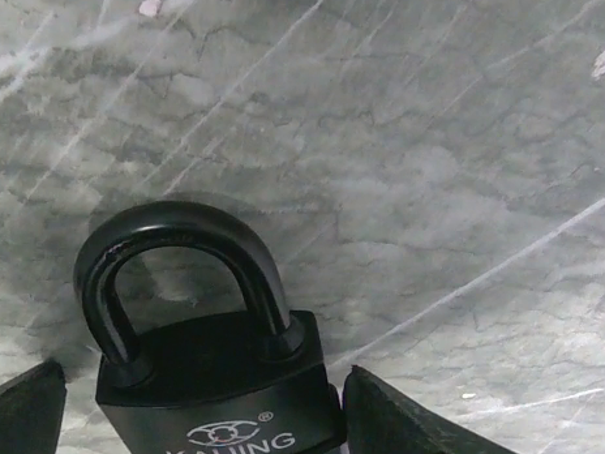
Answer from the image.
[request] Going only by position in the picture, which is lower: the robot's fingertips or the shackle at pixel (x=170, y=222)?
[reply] the robot's fingertips
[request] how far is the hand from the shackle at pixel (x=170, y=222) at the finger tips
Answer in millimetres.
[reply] 57 millimetres
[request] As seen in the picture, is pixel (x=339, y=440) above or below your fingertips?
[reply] below
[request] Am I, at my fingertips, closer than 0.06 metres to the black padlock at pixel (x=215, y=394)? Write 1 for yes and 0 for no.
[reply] 1
